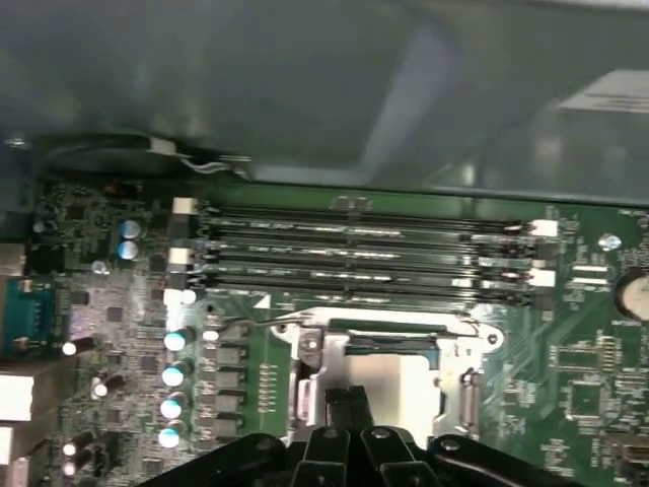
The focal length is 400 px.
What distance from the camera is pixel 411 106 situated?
3.50 inches

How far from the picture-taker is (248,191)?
0.585ft

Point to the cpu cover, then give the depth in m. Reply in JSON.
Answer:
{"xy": [311, 358], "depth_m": 0.175}

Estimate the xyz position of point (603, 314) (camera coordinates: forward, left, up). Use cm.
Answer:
(18.1, -12.8, -3.0)

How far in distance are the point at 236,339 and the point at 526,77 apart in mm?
143

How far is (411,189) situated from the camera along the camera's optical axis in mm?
177

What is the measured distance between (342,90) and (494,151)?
2.21 inches

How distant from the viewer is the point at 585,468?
0.591 feet

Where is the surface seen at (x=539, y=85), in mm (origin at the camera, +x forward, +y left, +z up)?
(72, -39, 29)

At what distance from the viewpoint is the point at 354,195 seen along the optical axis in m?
0.179

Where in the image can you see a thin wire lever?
(304,320)

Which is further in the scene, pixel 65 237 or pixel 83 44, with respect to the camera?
pixel 65 237

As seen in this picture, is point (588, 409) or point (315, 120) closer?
point (315, 120)

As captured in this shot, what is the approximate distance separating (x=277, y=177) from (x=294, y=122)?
69 mm

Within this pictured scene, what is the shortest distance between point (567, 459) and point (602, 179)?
0.416 feet

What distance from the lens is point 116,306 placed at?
6.98 inches

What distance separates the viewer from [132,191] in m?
0.178

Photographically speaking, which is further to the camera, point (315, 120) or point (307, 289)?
point (307, 289)

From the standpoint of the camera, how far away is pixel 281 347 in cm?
17.8
